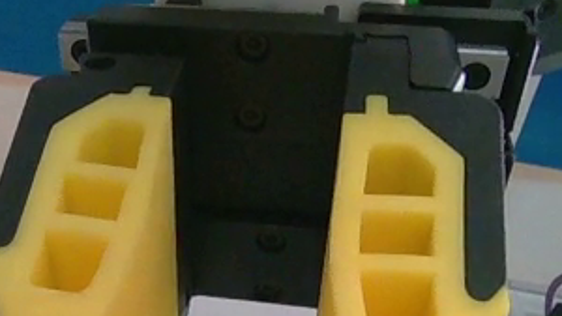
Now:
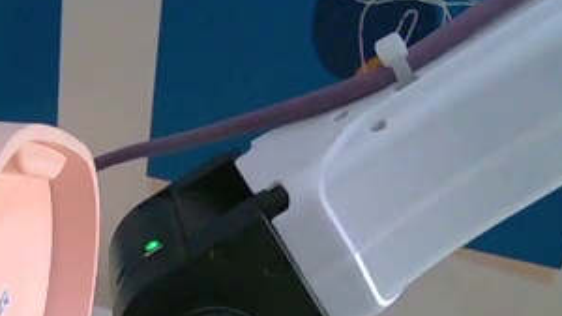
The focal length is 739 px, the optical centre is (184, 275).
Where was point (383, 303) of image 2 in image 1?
moved
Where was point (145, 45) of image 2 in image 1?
out of view
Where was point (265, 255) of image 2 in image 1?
moved
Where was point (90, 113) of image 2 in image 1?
out of view
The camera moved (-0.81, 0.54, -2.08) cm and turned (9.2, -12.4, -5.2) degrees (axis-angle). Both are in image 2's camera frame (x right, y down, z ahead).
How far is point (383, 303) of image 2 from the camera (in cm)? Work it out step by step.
Same point in image 1: it moved, so can't triangulate
Depth ≈ 22.7 cm
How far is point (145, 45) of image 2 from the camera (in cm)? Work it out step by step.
Same point in image 1: out of view, so can't triangulate
Depth ≈ 74.4 cm
